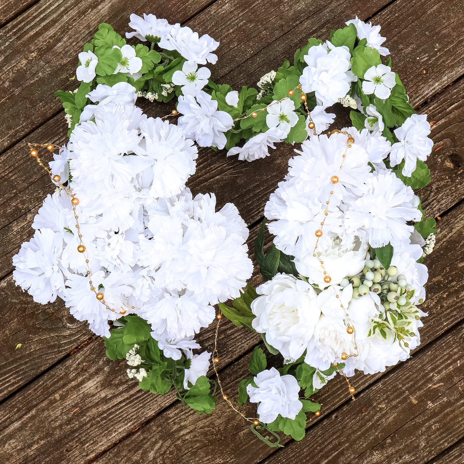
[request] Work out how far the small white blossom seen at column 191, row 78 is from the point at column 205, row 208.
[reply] 0.227 m
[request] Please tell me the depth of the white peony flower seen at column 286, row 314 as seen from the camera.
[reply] 0.643 m
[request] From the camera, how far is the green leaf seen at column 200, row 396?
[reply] 0.802 m
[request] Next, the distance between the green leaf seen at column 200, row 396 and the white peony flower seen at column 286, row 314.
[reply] 0.239 m
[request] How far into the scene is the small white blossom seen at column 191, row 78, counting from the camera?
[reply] 0.773 m
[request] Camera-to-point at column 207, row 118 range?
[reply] 0.742 m
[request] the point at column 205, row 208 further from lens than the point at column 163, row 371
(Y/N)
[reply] N
